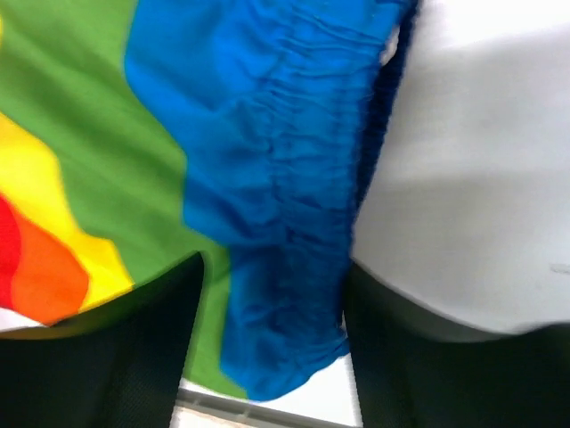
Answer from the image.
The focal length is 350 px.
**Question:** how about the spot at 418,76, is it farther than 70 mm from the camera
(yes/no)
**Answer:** yes

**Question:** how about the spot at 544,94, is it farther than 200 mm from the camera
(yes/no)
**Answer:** no

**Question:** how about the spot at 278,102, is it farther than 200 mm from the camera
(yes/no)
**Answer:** no

